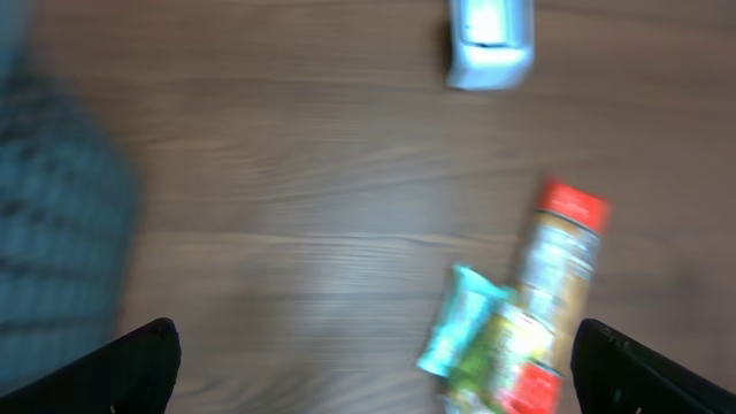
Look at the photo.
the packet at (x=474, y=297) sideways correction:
Right: 12 centimetres
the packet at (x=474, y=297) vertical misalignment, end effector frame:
Down: 21 centimetres
